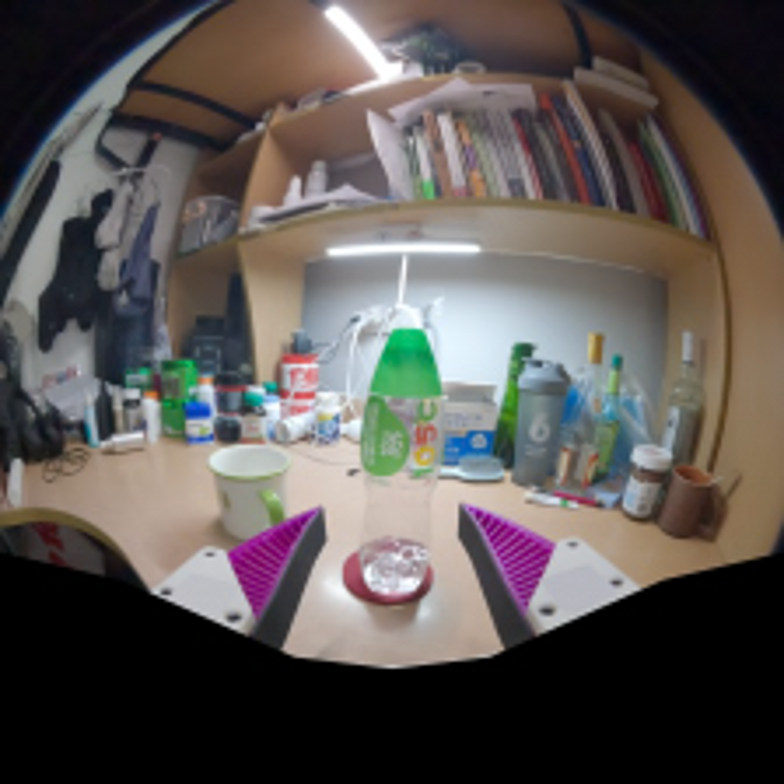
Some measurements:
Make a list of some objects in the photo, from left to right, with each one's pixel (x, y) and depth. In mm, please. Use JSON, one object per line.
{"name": "white mug", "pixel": [253, 481], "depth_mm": 266}
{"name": "red round coaster", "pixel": [351, 568], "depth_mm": 264}
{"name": "clear plastic bottle", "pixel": [400, 432], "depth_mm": 195}
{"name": "book", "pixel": [428, 190], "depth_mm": 448}
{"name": "book", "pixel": [432, 134], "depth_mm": 410}
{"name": "book", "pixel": [456, 173], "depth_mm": 404}
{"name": "book", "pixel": [474, 169], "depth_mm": 401}
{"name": "green glass bottle", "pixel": [505, 425], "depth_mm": 574}
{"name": "gray shaker bottle", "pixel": [540, 386], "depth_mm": 447}

